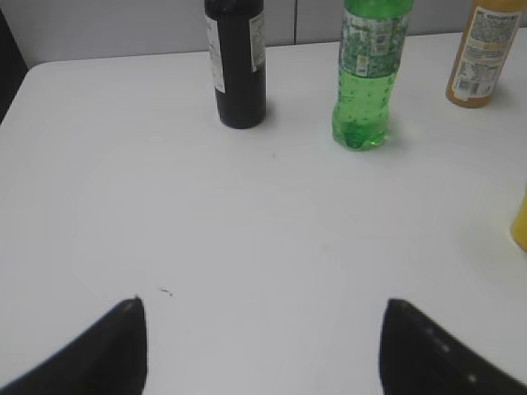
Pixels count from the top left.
Tell me the along-axis distance from the gripper's tips to the sprite at [365, 70]. 0.339 m
Tell me the along-axis distance from the gripper's tips to the dark wine bottle at [236, 61]. 0.387 m
Where do I need to move, side to side and up and down, to be pointing at the sprite at [365, 70]? 0.098 m to the right; 0.045 m up
Sideways move to line up with the dark wine bottle at [236, 61], please. 0.022 m to the left
As seen by the hand camera, should the hand move up or down to line up on the dark wine bottle at [236, 61]? up
